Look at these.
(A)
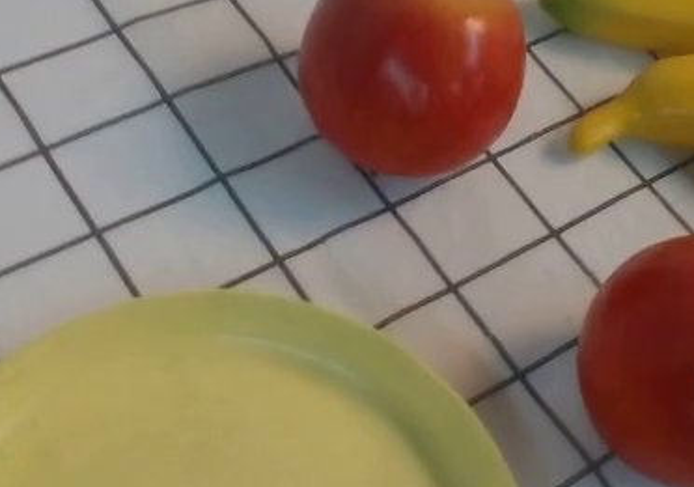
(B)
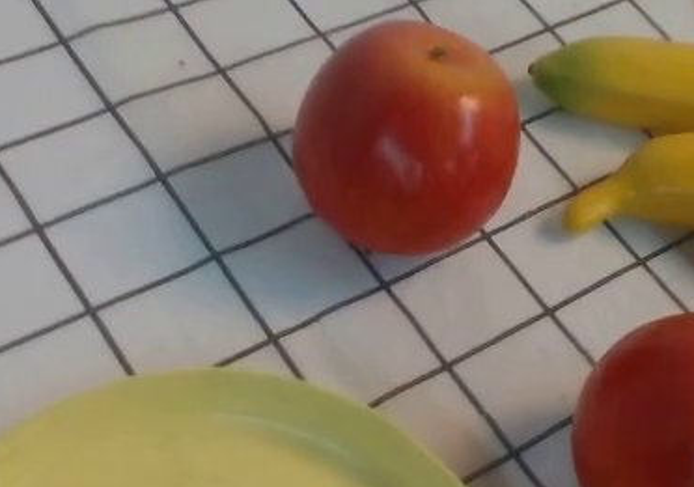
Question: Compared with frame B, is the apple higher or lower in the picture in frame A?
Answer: higher

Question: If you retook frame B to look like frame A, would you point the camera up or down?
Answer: down

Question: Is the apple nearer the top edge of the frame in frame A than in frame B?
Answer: yes

